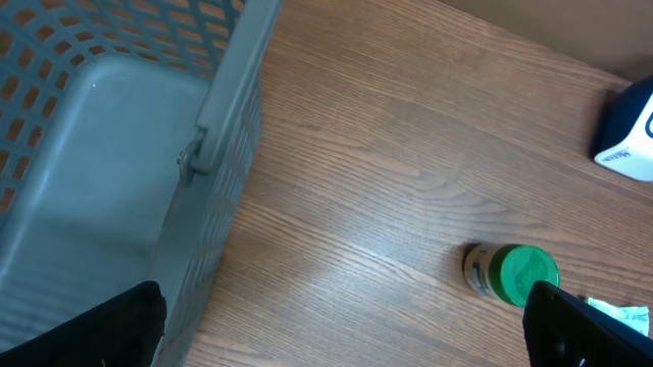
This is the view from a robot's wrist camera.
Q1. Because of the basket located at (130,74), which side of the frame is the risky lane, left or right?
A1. Left.

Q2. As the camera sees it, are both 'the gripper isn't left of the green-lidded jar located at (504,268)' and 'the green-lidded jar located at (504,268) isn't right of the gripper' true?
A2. No.

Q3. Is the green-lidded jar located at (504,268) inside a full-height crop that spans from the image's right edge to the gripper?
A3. Yes.

